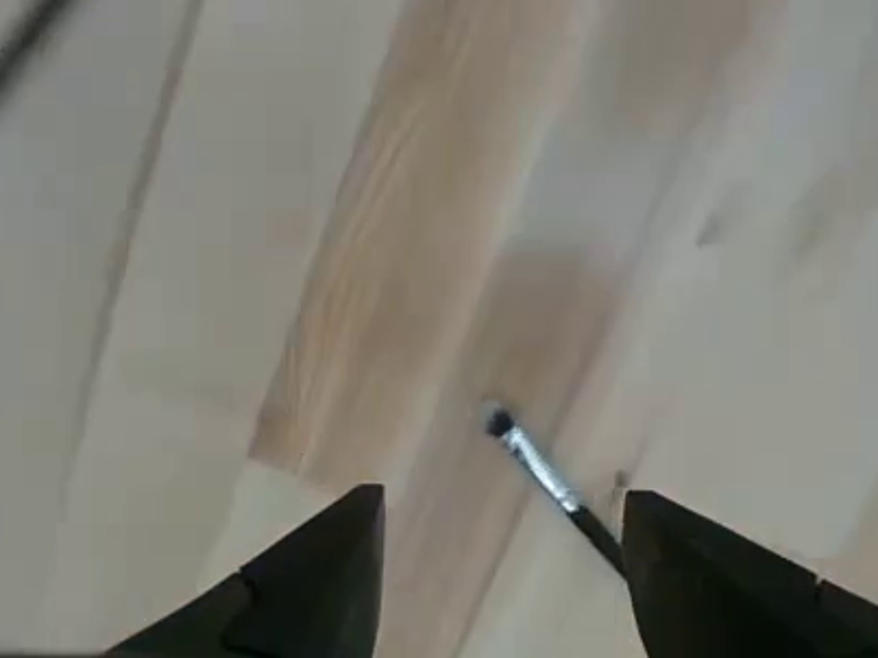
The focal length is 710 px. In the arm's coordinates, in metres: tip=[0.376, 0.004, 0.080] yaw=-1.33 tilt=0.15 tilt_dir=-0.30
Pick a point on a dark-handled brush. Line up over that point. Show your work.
Dark-handled brush: at (500, 425)
Going straight down, the gripper lands at: (455, 386)
Error right in the image ≈ 0.013 m
Error up in the image ≈ -0.011 m
Image right, in the arm's axes = (cos(yaw), sin(yaw)) = (cos(-1.33), sin(-1.33)) = (0.238, -0.971)
Image up, in the arm's axes = (-sin(yaw), cos(yaw)) = (0.971, 0.238)
Move = error right * image right + error up * image up = 0.013 * (0.238, -0.971) + (-0.011) * (0.971, 0.238) = (-0.008, -0.015) m
Target = tip + move = (0.376, 0.004) + (-0.008, -0.015) = (0.368, -0.011) m
Distance to move = sqrt((-0.008)^2 + (-0.015)^2) = 0.017 m
Lined up to begin with (within 0.02 m)? 0.017 < 0.02, so yes
